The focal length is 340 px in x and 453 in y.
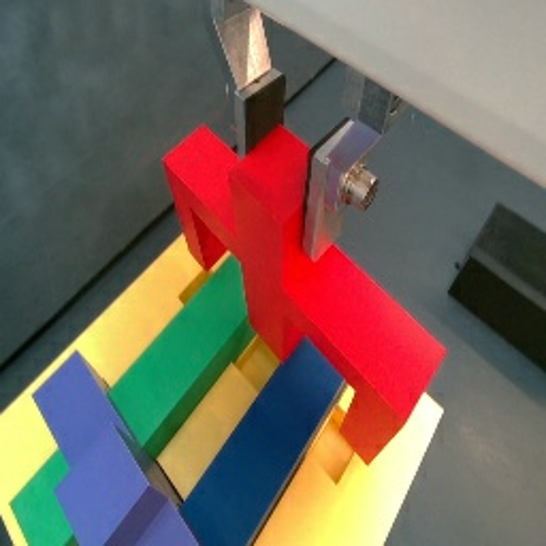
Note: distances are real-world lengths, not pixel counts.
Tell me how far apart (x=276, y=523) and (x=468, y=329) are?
0.772 feet

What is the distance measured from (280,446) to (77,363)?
128 mm

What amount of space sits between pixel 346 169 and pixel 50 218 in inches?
12.14

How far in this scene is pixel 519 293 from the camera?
0.283 m

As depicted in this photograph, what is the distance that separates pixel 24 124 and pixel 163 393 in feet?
0.778

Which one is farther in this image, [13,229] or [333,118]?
[333,118]

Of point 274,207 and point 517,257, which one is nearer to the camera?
point 274,207

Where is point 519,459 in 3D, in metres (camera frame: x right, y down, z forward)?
(0.207, 0.113, 0.271)

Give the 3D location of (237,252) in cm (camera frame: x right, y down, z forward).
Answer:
(-1.5, -0.9, 17.6)

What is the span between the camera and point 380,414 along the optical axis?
140mm

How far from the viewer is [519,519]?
25.3 centimetres

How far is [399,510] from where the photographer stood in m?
0.255

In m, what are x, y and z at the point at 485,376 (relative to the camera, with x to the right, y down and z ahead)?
(0.199, 0.069, 0.301)

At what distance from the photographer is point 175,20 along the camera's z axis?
0.368m

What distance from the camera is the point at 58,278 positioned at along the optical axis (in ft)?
1.047

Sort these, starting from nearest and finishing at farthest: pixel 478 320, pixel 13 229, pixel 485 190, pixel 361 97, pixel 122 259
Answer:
pixel 361 97
pixel 13 229
pixel 478 320
pixel 122 259
pixel 485 190

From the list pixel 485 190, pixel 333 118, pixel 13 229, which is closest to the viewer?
pixel 13 229

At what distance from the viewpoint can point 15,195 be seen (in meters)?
0.297

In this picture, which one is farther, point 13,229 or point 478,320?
point 478,320

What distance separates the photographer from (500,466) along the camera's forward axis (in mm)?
268

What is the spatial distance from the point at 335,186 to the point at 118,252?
0.306m

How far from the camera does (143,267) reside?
0.352m

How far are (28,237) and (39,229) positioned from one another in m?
0.010
